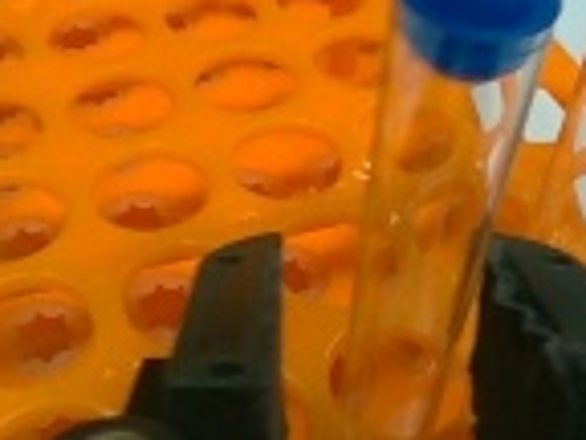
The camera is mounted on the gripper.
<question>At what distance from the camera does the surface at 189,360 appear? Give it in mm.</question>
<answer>75 millimeters</answer>
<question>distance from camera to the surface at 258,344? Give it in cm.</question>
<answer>7.7 centimeters</answer>
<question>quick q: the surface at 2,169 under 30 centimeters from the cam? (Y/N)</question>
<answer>Y</answer>
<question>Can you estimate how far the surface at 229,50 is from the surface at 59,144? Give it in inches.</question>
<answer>1.5 inches</answer>
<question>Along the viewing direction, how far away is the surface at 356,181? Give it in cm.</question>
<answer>14.4 centimeters</answer>
